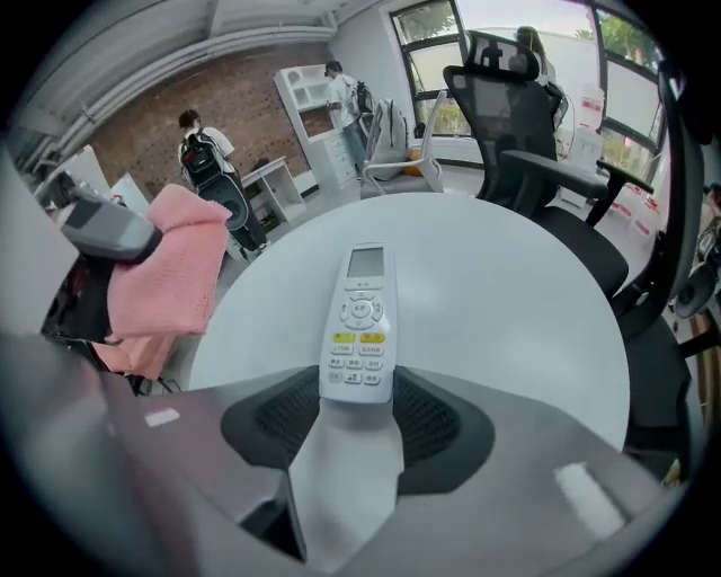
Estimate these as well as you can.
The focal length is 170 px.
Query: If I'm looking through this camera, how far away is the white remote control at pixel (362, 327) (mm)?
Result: ~119 mm.
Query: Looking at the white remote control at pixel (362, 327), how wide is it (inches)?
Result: ~2.0 in.
